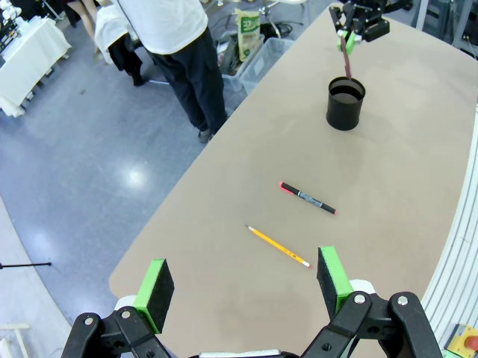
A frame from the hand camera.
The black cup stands 0.097 meters high.
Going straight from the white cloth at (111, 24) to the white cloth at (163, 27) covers 1.161 meters.
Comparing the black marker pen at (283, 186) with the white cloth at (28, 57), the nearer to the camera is the black marker pen.
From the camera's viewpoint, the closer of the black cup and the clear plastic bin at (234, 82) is the black cup.
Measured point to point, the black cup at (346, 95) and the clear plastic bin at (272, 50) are 1.611 meters apart.
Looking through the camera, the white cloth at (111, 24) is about 1.677 meters away.
